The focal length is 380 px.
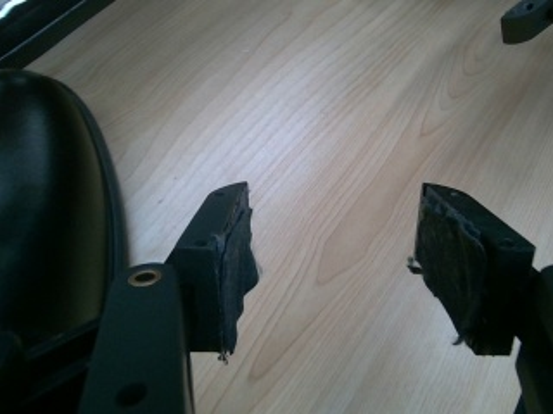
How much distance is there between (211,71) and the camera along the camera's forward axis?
24.1cm

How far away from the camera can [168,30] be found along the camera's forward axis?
0.25 meters

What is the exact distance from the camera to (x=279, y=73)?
250 mm

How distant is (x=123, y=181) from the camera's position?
207 millimetres

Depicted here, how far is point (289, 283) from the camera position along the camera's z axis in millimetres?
201

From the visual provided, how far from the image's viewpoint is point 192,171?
0.21 metres

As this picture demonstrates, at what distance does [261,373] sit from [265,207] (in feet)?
0.28

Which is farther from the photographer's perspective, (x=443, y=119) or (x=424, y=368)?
(x=443, y=119)

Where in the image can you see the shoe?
[16,199]

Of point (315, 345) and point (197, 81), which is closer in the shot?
point (315, 345)

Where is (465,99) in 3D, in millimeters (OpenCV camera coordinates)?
(141, -80, 270)

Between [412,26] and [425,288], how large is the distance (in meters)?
0.20

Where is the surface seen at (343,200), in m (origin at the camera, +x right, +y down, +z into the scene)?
(0.040, -0.004, 0.224)

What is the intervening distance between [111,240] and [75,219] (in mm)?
21

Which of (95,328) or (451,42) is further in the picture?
(451,42)

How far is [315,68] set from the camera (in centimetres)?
25.7

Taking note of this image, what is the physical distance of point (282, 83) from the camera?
0.25 meters

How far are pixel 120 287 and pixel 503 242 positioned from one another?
0.07 meters
